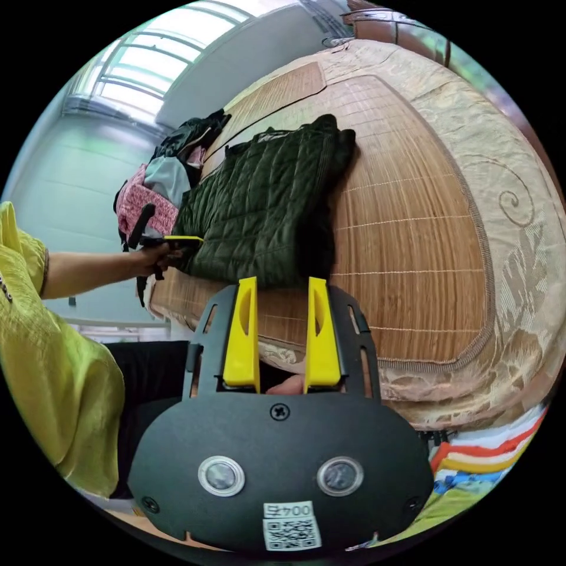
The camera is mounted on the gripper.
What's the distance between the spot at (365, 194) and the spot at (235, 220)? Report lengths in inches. 8.7 in
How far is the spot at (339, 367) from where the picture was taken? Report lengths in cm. 6.3 cm
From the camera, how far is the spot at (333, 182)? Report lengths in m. 0.210 m
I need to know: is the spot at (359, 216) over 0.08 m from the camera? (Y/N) Y
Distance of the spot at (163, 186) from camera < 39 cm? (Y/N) N
